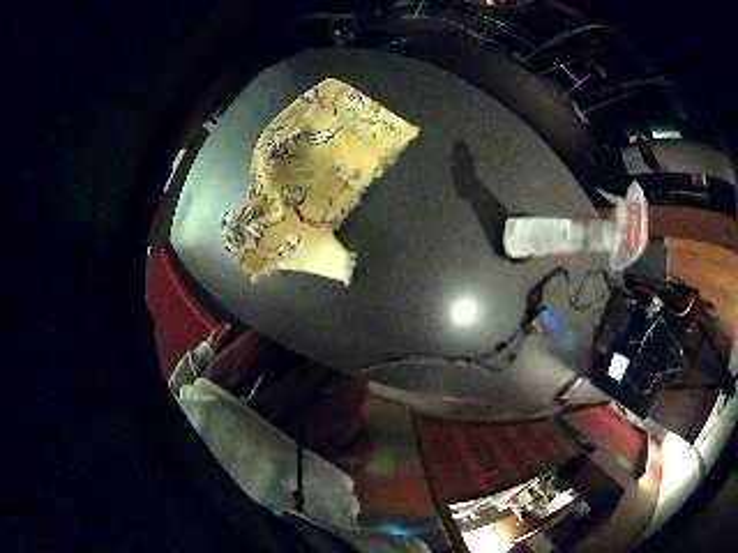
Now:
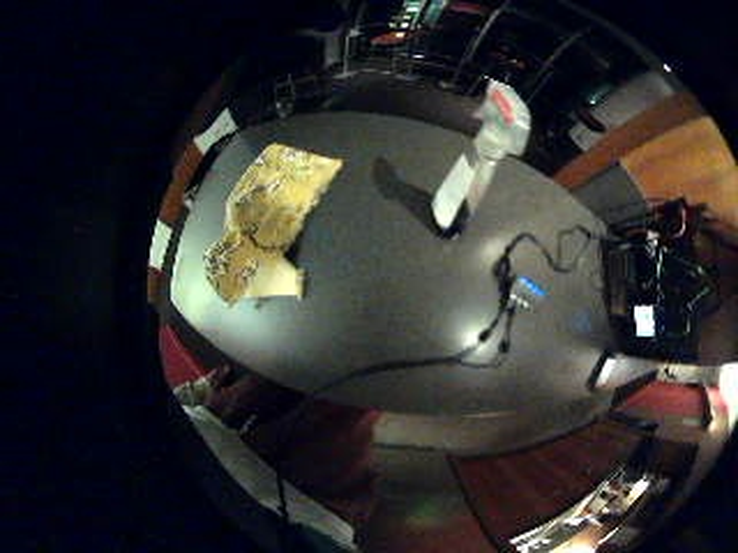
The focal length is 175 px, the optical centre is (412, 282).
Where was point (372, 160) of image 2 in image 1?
[452, 140]
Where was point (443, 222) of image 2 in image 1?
[512, 251]
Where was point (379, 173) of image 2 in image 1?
[458, 162]
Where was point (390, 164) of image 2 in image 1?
[471, 155]
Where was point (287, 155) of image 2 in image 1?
[349, 98]
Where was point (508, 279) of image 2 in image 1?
[537, 309]
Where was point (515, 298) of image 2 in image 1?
[535, 324]
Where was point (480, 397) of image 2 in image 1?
[478, 389]
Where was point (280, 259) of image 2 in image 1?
[328, 236]
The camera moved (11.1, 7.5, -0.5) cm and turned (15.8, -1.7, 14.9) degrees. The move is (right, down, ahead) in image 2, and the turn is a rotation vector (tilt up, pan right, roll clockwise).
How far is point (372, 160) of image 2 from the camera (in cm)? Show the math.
Same point in image 1: (452, 140)
Lens distortion: too large to triangulate
Estimated depth: about 33.3 cm
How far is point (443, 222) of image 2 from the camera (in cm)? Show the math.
Same point in image 1: (512, 251)
Lens distortion: too large to triangulate
Estimated depth: about 27.7 cm
